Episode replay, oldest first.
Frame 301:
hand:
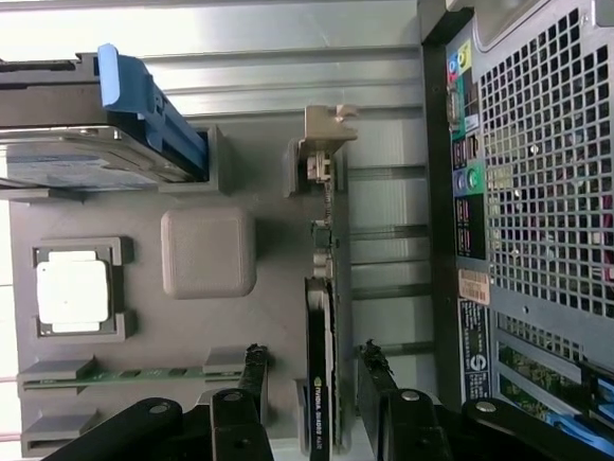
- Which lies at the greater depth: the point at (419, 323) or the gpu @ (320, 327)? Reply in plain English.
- Of the pair the point at (419, 323) and the gpu @ (320, 327), the one farther out is the point at (419, 323).
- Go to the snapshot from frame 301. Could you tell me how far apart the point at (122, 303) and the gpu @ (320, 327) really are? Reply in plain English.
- Going straight from the point at (122, 303) to the gpu @ (320, 327) covers 0.140 m.
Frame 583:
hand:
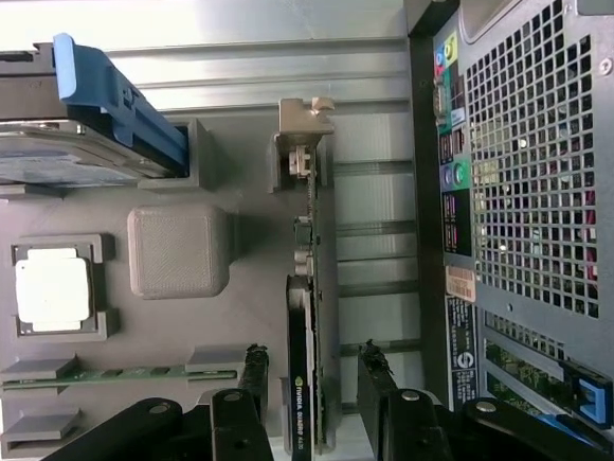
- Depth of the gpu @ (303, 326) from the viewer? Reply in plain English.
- The camera sees the gpu @ (303, 326) at a depth of 0.192 m.
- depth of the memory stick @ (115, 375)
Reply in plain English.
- The memory stick @ (115, 375) has a depth from the camera of 0.242 m.
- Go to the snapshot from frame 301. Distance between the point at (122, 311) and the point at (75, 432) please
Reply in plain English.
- The estimated distance from the point at (75, 432) to the point at (122, 311) is 0.075 m.
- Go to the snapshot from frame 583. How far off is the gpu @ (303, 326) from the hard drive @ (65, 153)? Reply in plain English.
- The segment joining the hard drive @ (65, 153) and the gpu @ (303, 326) has a length of 0.121 m.
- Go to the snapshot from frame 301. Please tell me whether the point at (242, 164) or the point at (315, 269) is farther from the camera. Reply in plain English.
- Out of the point at (242, 164) and the point at (315, 269), the one further from the camera is the point at (242, 164).
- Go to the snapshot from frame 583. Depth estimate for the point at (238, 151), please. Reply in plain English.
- From where the picture was taken, the point at (238, 151) is about 0.265 m away.
